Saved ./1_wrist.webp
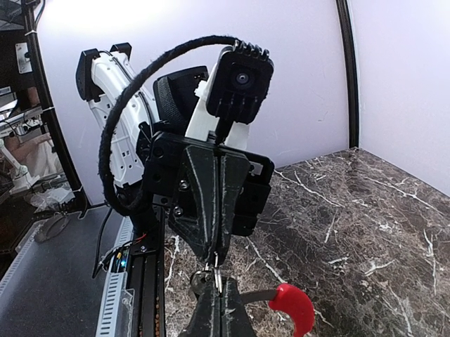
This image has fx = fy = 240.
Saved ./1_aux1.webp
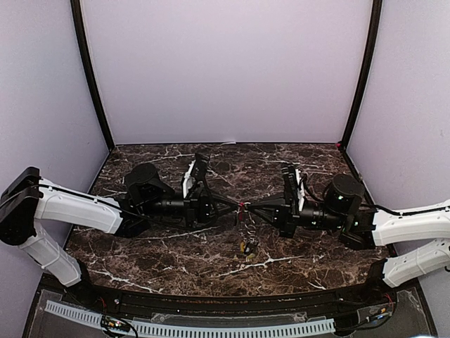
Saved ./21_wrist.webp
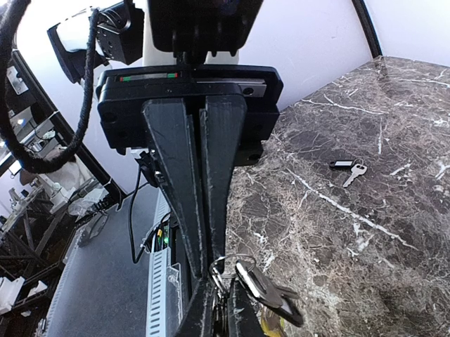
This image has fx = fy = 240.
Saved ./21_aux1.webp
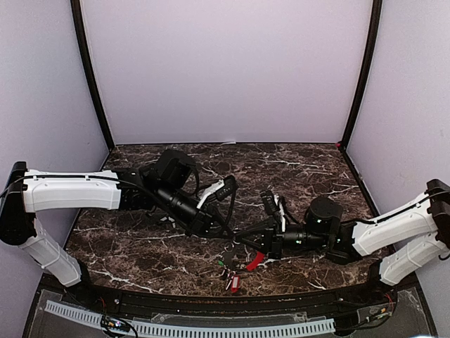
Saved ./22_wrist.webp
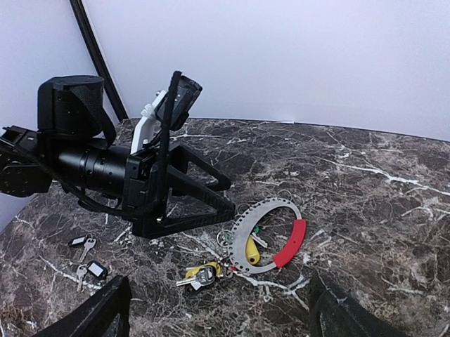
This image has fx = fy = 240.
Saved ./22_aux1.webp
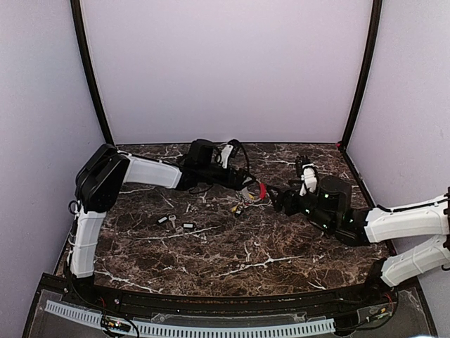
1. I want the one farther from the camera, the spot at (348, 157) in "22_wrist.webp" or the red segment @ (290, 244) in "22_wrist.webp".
spot at (348, 157) in "22_wrist.webp"
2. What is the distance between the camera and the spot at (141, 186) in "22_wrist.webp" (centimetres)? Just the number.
20.1
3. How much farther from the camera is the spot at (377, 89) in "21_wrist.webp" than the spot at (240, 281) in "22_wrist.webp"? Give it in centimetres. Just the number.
20.5
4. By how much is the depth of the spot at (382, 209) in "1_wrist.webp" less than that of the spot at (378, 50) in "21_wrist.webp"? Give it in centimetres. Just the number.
16.9
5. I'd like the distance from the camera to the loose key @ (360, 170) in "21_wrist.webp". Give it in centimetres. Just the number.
33.3
